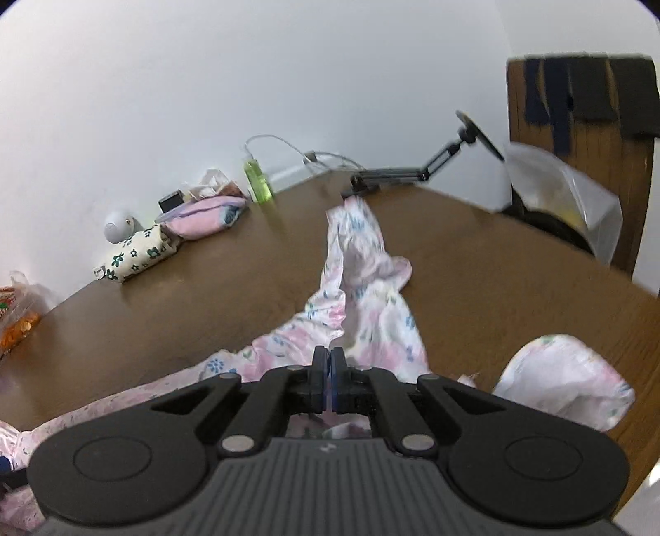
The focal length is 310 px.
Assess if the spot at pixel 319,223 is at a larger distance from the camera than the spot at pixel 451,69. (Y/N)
N
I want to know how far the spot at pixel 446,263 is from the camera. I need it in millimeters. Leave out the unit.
224
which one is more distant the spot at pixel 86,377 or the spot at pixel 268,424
spot at pixel 86,377
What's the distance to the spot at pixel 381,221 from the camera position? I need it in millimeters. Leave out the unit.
330
